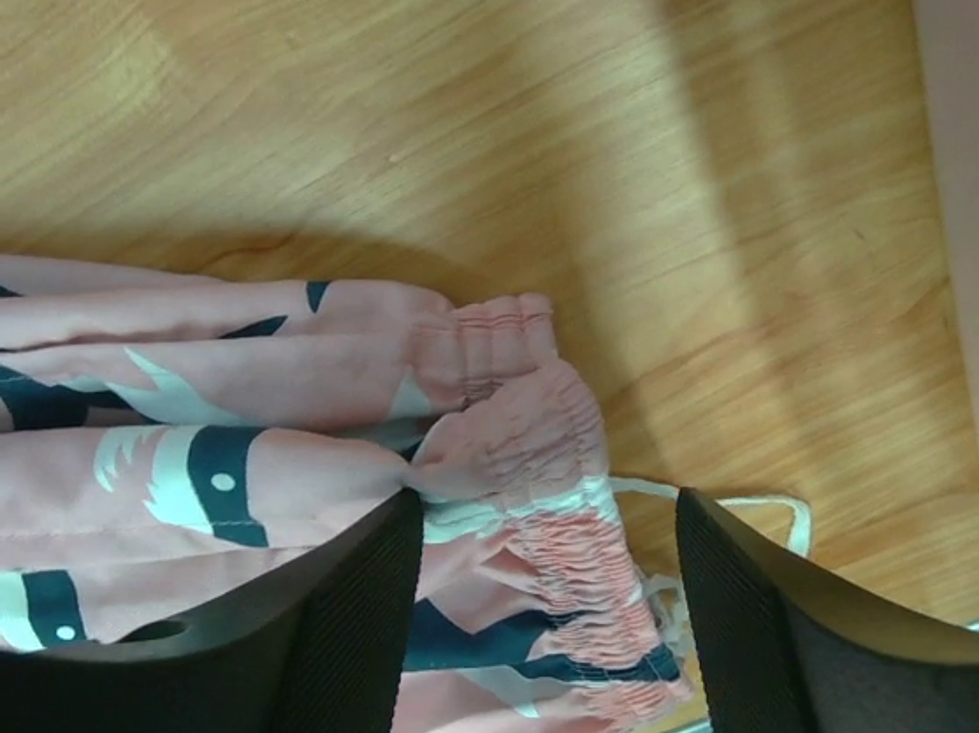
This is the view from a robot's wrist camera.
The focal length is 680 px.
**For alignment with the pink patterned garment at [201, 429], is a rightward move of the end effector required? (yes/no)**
No

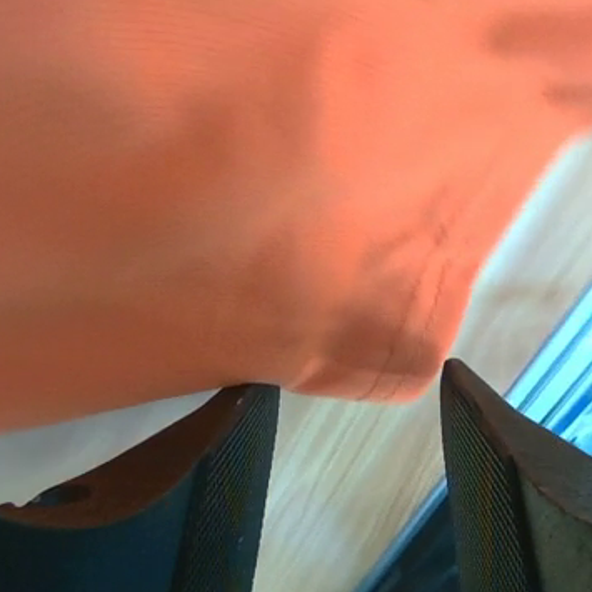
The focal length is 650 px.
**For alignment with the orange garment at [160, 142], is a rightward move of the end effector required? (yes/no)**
No

